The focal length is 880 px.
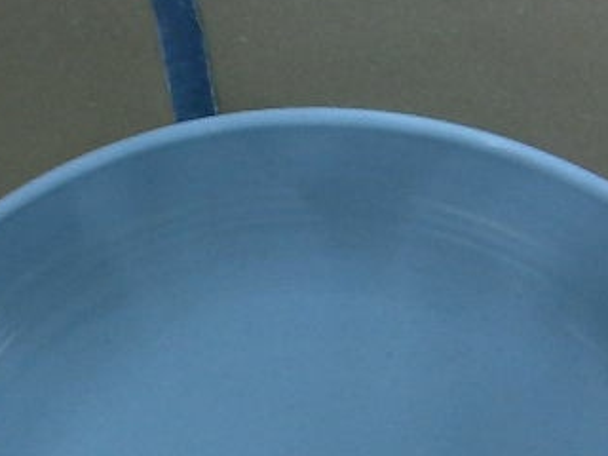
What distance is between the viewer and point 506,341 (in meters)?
0.165

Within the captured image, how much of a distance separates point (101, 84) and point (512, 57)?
3.32 inches

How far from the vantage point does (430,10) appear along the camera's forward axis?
0.180 metres

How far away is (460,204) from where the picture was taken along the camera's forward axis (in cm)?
16.4

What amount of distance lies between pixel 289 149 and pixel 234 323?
36 millimetres

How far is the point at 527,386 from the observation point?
6.46 inches

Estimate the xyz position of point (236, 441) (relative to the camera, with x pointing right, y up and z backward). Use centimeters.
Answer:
(-1.3, -4.1, -16.7)

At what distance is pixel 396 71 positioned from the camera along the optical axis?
0.586 ft

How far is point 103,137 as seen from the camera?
0.182 metres

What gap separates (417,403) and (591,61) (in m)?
0.075

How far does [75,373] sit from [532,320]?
3.47 inches

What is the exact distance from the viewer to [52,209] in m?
0.158

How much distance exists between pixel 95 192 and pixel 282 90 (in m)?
0.045

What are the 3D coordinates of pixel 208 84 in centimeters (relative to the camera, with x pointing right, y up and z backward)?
(-2.0, 3.0, -18.2)

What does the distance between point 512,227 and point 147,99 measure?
0.078 meters

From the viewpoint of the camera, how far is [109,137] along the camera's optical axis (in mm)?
182

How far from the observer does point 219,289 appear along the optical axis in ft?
0.557

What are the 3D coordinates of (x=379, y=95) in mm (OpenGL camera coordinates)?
(15, 27, -178)
